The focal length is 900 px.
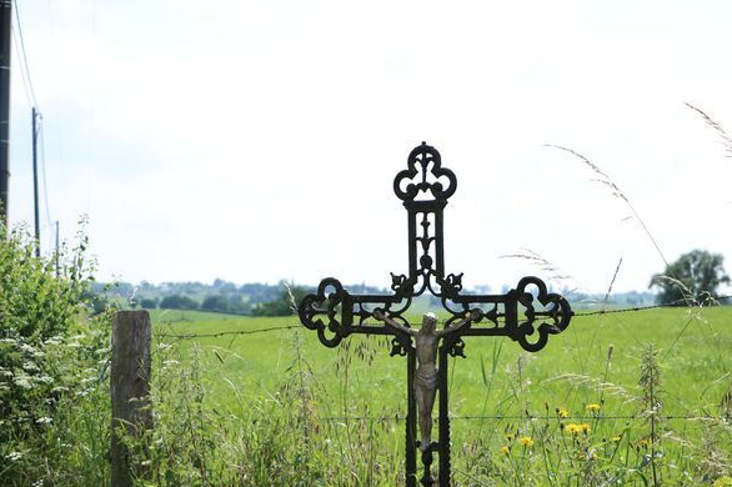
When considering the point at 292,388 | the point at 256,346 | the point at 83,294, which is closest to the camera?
the point at 292,388

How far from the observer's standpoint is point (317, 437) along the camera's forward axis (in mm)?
5294

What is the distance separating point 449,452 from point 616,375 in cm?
848

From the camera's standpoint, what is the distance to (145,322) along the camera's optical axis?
18.5ft

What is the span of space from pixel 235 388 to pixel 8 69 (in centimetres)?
560

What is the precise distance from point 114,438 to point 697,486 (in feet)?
11.0

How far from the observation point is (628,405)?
9.64 meters

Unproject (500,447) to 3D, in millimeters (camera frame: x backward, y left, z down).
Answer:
(-5179, -771, 1173)

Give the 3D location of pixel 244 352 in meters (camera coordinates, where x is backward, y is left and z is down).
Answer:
(-18.37, 2.49, 2.23)

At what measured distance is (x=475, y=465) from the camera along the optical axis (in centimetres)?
486

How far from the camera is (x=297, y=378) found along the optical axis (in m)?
5.31

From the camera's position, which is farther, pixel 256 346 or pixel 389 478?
pixel 256 346

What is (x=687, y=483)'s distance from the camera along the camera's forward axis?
461 centimetres

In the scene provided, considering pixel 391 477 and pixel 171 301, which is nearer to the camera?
pixel 391 477

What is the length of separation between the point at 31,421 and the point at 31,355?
54 centimetres

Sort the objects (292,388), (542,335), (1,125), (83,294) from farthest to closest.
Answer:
(1,125)
(83,294)
(292,388)
(542,335)

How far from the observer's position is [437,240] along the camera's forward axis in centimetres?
465

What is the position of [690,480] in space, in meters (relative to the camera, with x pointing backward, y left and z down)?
(-4.54, -1.63, 1.19)

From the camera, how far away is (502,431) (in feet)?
22.7

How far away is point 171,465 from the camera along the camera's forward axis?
203 inches

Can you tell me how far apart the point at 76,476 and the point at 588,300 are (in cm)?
335

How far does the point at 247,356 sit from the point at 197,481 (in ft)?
41.3

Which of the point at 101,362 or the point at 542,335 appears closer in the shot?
the point at 542,335
